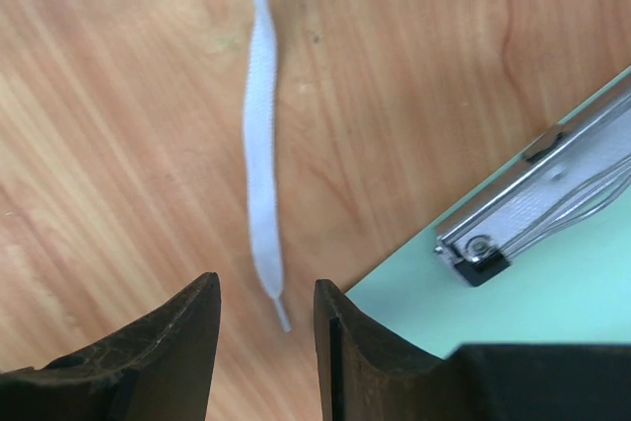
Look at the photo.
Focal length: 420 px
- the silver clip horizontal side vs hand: right
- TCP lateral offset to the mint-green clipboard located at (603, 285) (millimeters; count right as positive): 129
